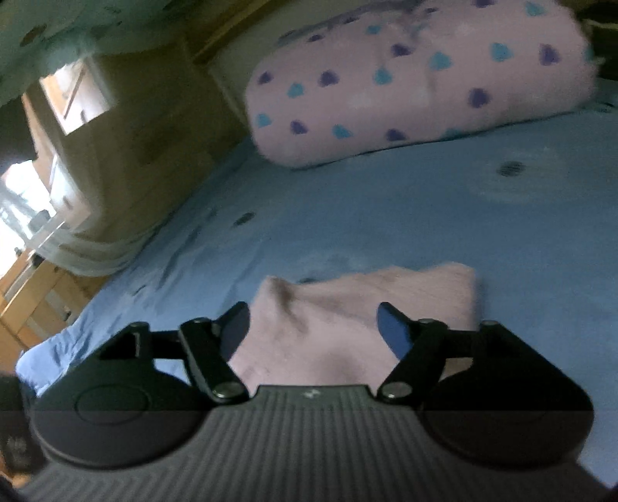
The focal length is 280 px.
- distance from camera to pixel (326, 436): 4 centimetres
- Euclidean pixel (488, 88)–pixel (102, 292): 116 centimetres
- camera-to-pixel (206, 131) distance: 122 centimetres
